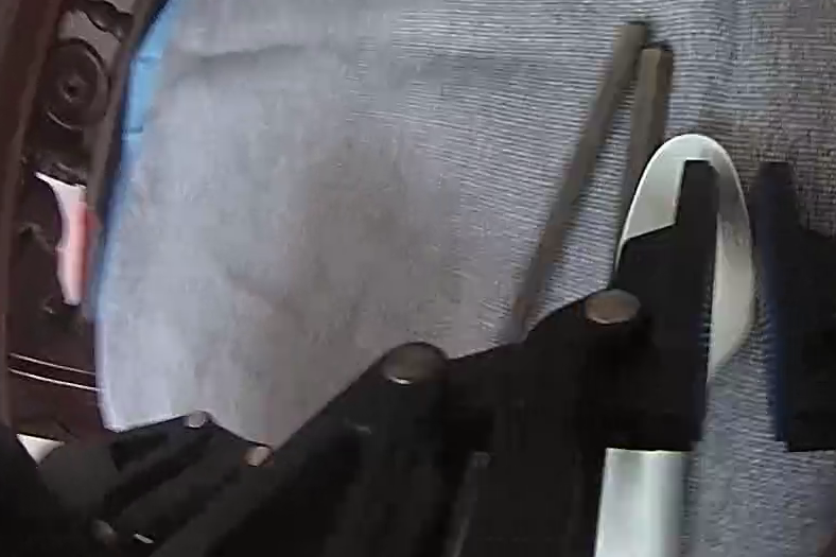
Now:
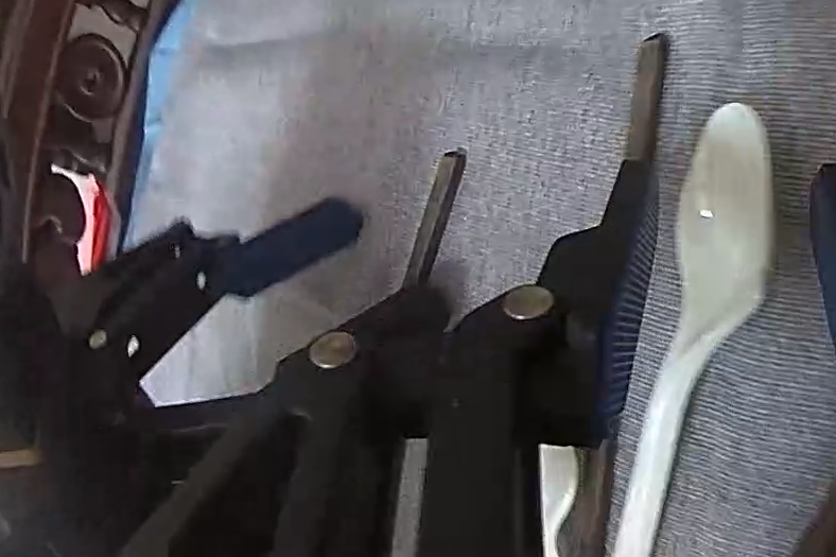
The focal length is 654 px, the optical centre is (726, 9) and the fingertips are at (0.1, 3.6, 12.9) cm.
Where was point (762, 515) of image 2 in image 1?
out of view
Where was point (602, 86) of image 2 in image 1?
[586, 100]
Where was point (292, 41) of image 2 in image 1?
[273, 51]
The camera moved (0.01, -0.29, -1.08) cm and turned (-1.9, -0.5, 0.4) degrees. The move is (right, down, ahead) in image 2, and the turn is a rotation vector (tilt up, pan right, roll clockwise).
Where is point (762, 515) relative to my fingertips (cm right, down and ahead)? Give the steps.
Same point in image 1: out of view, so can't triangulate
Depth by eye ≈ 11.0 cm
Right of the camera ≈ 0.8 cm
Down from the camera ≈ 10.9 cm
Offset = (right, down, depth) − fingertips = (0.8, 10.9, 11.0) − (0.1, 3.6, 12.9) = (0.7, 7.3, -1.9) cm
Is that point where the fingertips would close? no
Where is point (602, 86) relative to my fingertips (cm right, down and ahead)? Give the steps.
Same point in image 1: (586, 100)
Lens distortion: small
Corrected for the turn = (586, 100) rotated by (1.9, 0.5, -0.4) degrees = (593, 79)
Disparity in x = 593 − 602 = -9 px, too small to triangulate
Depth by eye ≈ 16.7 cm
Right of the camera = (x − centre x) × depth / focal length = (602 − 726) × 16.7 / 654 = -3.2 cm
Down from the camera = (y − centre y) × depth / focal length = (86 − 9) × 16.7 / 654 = 2.0 cm
Offset = (right, down, depth) − fingertips = (-3.2, 2.0, 16.7) − (0.1, 3.6, 12.9) = (-3.3, -1.6, 3.8) cm
Is that point where the fingertips would close? no
